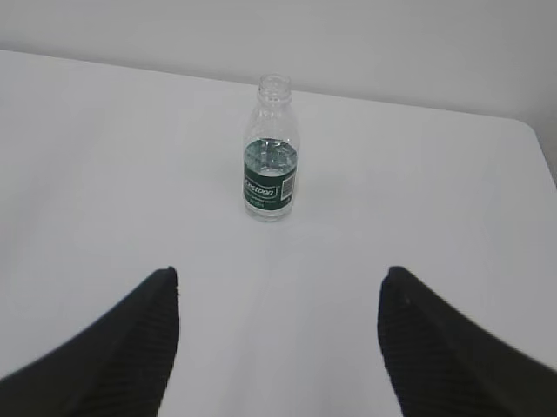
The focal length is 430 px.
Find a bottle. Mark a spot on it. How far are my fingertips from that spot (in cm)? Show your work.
Where the fingertips would meet: at (276, 282), depth: about 12.1 cm
Bottle: at (271, 139), depth: about 41.4 cm
Forward = object depth - fingertip depth = 41.4 - 12.1 = 29.3 cm
Right of the fingertips: about -0.7 cm
Down from the fingertips: about -7.7 cm
Total distance = sqrt(forward^2 + right^2 + down^2) = sqrt(29.3^2 + (-0.7)^2 + (-7.7)^2) = 30.3 cm
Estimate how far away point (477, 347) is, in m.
0.078
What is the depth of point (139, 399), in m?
0.090
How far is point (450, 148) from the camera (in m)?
0.605
